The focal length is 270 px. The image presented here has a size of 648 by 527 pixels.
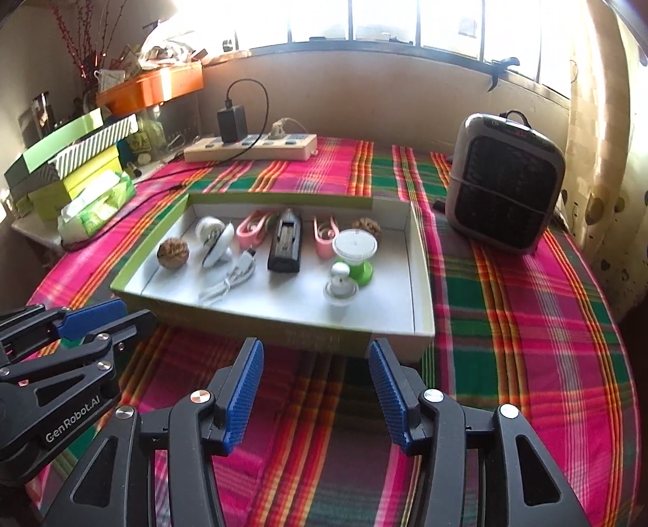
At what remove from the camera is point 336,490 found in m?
0.105

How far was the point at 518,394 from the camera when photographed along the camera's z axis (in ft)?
0.444

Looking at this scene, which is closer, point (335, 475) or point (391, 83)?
point (335, 475)

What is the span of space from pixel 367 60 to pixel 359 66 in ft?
0.071

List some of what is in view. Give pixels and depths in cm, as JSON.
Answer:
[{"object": "box", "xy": [316, 334], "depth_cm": 15.1}]

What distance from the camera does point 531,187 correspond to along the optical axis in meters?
0.185

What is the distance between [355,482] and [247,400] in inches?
3.36

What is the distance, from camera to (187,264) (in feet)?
0.761

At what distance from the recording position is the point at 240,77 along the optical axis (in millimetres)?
504

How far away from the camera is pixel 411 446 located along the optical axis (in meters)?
0.061

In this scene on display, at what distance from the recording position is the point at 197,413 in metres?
0.064

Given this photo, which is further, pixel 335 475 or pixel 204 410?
pixel 335 475

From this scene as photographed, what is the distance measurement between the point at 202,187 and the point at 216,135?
0.345 meters

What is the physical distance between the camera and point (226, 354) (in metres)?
0.167

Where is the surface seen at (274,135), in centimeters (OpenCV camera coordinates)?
(-8.4, -22.5, 42.4)

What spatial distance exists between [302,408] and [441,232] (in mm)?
223

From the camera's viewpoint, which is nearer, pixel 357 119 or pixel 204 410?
pixel 204 410

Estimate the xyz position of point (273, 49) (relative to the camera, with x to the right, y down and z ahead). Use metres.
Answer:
(-0.108, -0.488, 0.454)
